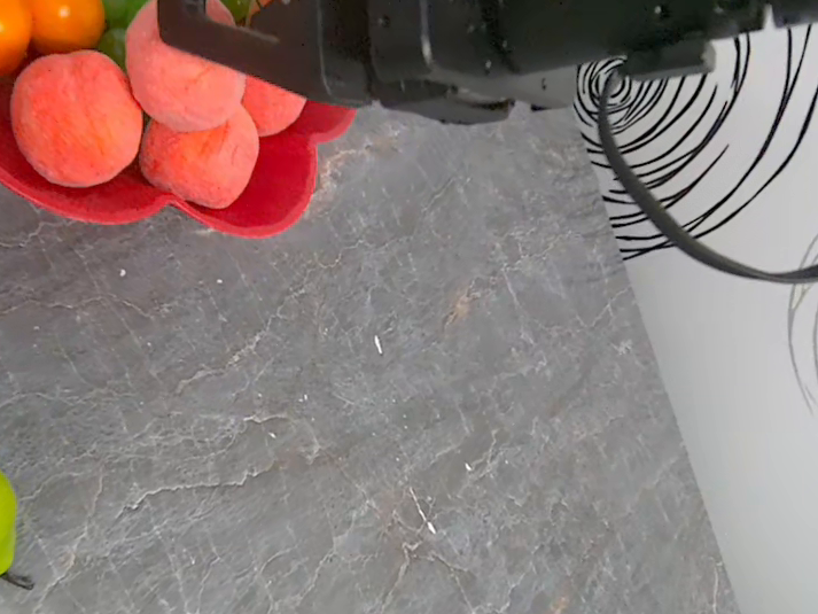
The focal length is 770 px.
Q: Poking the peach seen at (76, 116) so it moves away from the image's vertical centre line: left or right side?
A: Right.
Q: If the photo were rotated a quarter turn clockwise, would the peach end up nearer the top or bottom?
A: Top.
